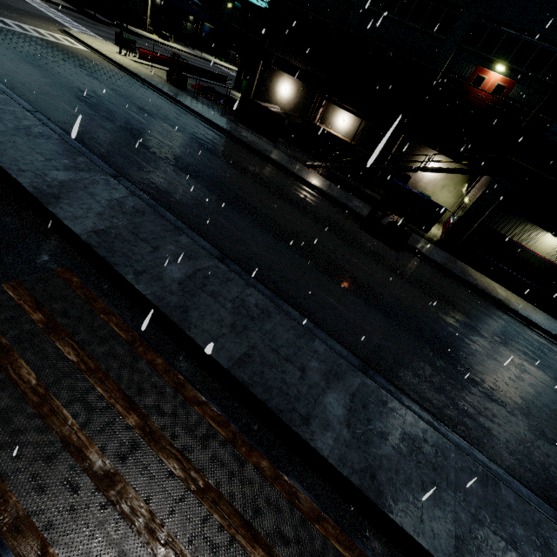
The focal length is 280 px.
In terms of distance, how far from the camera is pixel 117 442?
314 centimetres

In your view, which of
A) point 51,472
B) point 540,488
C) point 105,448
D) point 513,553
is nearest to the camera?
point 51,472

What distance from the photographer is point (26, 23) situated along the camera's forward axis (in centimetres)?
2195

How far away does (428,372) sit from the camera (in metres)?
8.54

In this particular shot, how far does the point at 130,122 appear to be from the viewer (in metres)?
14.6

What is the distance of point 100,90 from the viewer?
16.5 m

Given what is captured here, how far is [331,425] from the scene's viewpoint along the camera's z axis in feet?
18.4

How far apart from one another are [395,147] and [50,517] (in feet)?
94.5

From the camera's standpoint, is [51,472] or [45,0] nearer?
[51,472]

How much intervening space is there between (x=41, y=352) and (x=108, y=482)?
183 cm

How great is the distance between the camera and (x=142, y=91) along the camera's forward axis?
19.9m

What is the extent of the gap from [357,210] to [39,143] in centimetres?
1524

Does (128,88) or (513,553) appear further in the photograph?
(128,88)

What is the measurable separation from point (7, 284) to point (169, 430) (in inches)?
125

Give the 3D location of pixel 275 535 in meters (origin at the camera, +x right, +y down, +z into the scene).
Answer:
(-0.03, 2.82, 3.06)

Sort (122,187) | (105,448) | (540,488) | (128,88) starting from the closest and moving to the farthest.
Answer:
(105,448)
(540,488)
(122,187)
(128,88)

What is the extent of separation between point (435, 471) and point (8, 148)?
14.1 metres

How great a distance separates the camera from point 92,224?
7.31 metres

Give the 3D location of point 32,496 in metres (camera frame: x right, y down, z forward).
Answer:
(-2.29, 2.03, 2.59)

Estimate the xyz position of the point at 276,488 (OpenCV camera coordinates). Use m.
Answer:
(-0.03, 2.56, 3.39)

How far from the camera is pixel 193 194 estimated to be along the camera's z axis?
11.3 meters

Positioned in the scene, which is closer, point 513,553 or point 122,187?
point 513,553

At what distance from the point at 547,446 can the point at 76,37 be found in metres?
39.4
